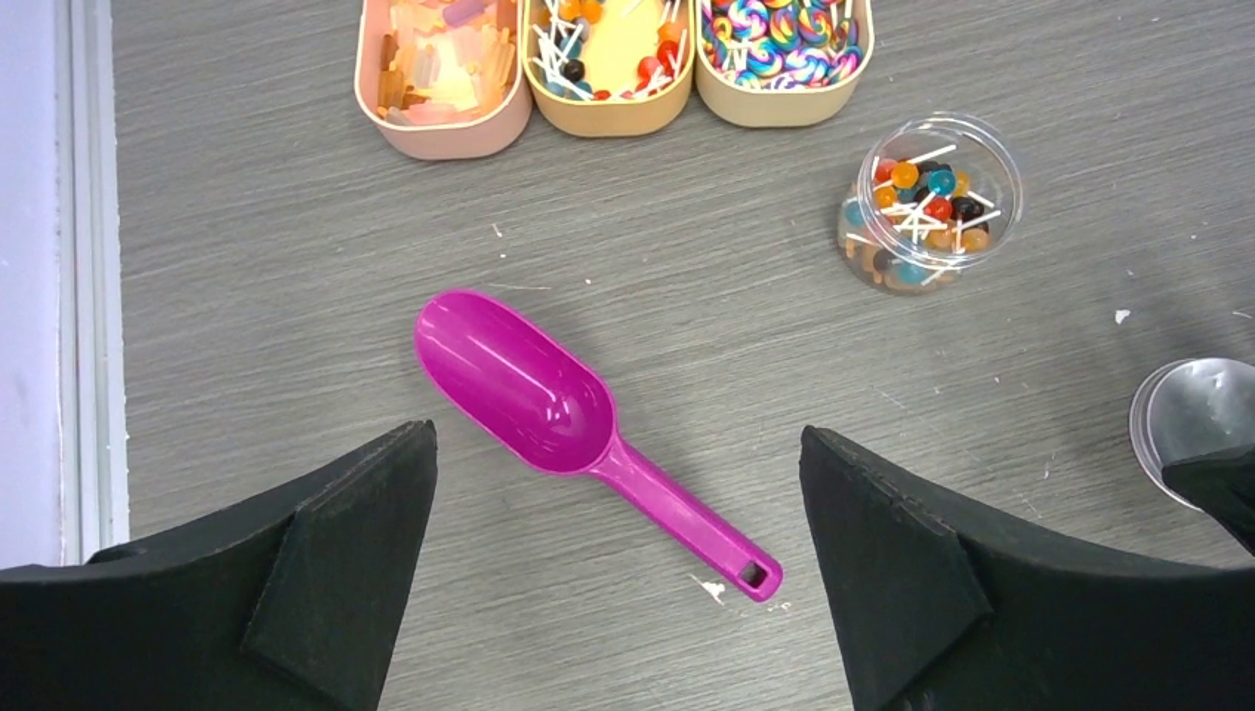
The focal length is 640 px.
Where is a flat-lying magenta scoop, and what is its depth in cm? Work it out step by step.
Position in the image: (518, 385)
Edges: (423, 307), (777, 590)
Size in the image = √((777 − 423)² + (590 − 307)²) = 453 px
True size ≈ 23.2 cm
Depth = focal length × true size / size in the image = 640 × 23.2 / 453 = 32.8 cm
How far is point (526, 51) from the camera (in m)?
0.38
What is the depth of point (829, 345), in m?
0.37
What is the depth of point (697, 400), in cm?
36.6
